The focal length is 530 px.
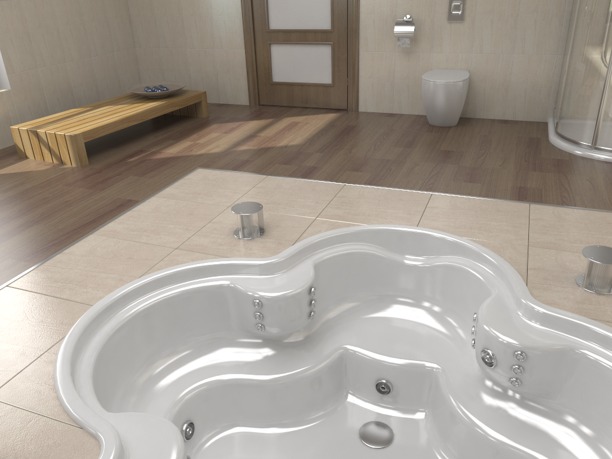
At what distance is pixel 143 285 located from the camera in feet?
7.03

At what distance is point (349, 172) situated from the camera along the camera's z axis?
326cm

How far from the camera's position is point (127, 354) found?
2.07 metres

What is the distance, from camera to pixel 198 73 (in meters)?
5.07

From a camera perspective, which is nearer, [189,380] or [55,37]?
[189,380]

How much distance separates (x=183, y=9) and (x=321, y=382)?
3886 mm

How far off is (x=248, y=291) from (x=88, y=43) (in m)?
3.52

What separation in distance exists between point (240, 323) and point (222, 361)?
0.61ft

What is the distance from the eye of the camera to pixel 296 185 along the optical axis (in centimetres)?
310

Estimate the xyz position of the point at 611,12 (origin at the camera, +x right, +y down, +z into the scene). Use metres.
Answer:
(1.76, -1.25, 3.05)

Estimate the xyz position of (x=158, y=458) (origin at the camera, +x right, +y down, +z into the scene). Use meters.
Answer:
(-0.40, 0.62, 1.44)

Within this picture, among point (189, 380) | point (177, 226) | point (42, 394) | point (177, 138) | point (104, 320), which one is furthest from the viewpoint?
point (177, 138)

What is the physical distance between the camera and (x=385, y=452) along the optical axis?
215cm

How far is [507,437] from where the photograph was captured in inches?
74.5

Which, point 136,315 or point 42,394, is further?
point 136,315

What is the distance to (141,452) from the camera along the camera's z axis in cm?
146

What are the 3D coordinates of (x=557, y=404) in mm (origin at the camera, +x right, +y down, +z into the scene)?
(904, 629, 1906)

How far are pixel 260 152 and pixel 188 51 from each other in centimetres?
191

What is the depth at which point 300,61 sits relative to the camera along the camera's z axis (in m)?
4.69

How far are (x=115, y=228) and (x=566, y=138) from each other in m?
2.89

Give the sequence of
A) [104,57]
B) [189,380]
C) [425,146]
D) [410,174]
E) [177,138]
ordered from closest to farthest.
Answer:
[189,380] → [410,174] → [425,146] → [177,138] → [104,57]

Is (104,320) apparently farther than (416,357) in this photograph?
No

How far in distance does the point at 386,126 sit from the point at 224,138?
1270 millimetres
